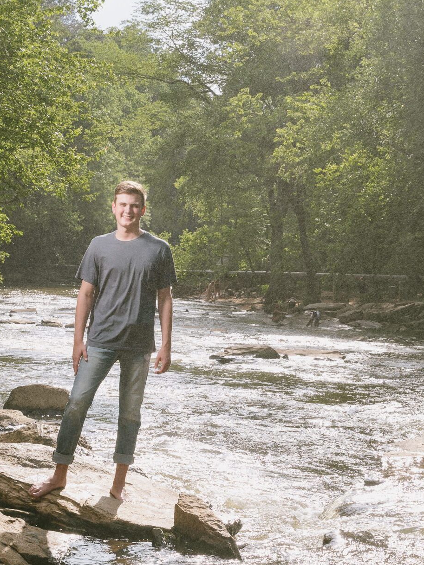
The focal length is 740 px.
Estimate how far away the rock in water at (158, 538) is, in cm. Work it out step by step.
Edge pixels: (159, 528), (159, 547)
Real size: about 11.1 cm
Apparent size = 547 - 528 = 19 px
Depth = focal length * real size / apparent size = 740 * 11.1 / 19 = 432.3 cm
